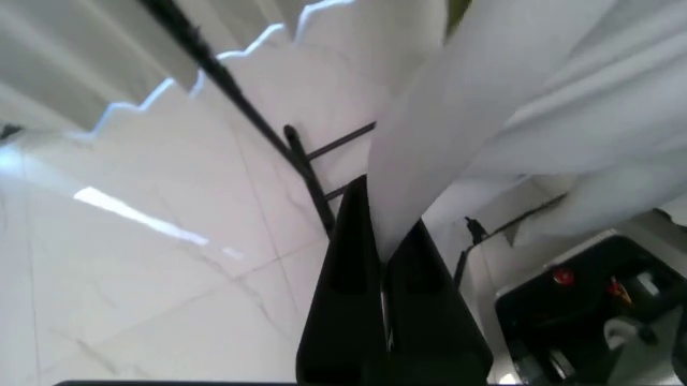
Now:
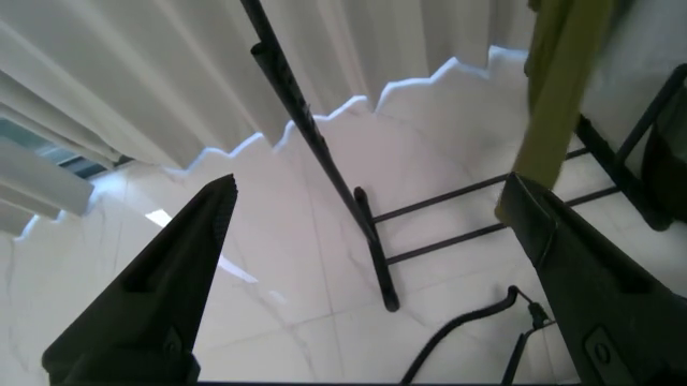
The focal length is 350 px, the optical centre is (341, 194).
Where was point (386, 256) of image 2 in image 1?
[326, 192]
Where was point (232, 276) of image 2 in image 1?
[171, 237]
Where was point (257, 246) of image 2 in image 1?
[189, 203]
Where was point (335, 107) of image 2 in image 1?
[251, 40]
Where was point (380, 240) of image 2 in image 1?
[317, 177]
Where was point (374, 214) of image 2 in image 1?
[307, 152]
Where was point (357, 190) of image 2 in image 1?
[287, 128]
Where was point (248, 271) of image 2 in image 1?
[184, 231]
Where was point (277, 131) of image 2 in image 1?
[189, 74]
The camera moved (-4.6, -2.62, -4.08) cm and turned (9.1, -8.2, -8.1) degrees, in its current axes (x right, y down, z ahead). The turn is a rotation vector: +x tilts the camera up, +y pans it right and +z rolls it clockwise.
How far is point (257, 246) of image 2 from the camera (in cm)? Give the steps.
In image 1: (189, 203)
Lens distortion: small
With the camera's turn undone = (189, 203) rotated by (-9.1, 8.2, 8.1) degrees = (240, 240)
Disparity in x = 240 - 257 = -17 px
Pixels from centre = 240 - 341 = -101 px
Depth = (focal length * move right - pixels from centre * move ahead) / disparity = (350 * (-4.6) - (-101) * (-4.08)) / (-17) = (-1610 - 412.08) / (-17) = -2022.08 / (-17) = 118.9 cm
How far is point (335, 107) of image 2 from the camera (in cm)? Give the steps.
In image 1: (251, 40)
Lens distortion: small
With the camera's turn undone = (251, 40) rotated by (-9.1, 8.2, 8.1) degrees = (323, 98)
Disparity in x = 323 - 335 = -12 px
Pixels from centre = 323 - 341 = -18 px
Depth = (focal length * move right - pixels from centre * move ahead) / disparity = (350 * (-4.6) - (-18) * (-4.08)) / (-12) = (-1610 - 73.44) / (-12) = -1683.44 / (-12) = 140.3 cm
